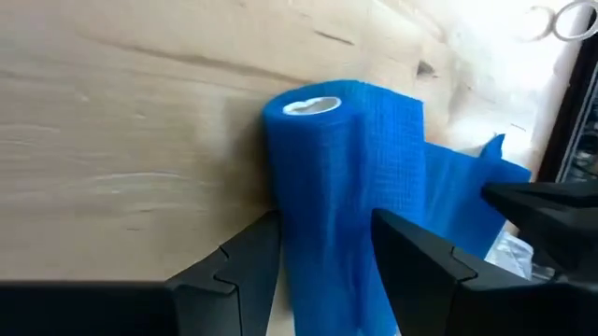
Q1. how far left right up down to get on the blue bandage at (346, 178)
I need it in centimetres.
A1. right 0.6, up 1.6

Q2. How far is the blue bandage at (346, 178) from me, looking through this camera? I need it in centimetres. Just the number.
A2. 10.9

